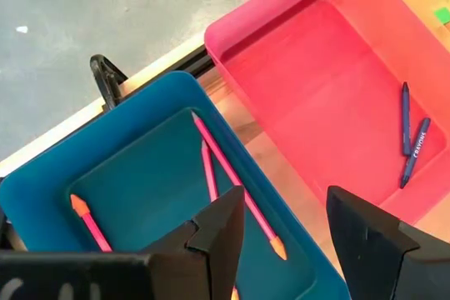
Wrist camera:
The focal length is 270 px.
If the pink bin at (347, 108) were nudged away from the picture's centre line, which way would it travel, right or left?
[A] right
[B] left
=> A
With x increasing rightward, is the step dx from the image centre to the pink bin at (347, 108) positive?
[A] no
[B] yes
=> B
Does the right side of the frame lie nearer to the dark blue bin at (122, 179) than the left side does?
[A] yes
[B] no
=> B
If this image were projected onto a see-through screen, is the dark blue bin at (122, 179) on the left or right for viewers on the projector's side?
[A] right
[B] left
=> B
